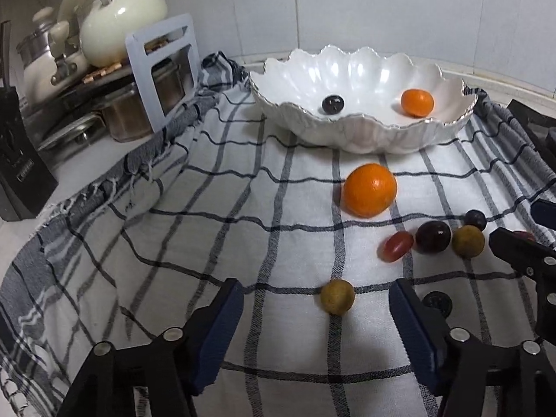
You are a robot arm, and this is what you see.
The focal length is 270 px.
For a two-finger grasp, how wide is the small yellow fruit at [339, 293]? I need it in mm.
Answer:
Roughly 23 millimeters.
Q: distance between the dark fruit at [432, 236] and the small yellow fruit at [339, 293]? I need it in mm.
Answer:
Around 84 millimeters.
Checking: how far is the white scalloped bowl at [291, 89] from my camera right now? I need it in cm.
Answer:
35 centimeters.
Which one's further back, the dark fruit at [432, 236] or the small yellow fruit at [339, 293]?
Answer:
That would be the dark fruit.
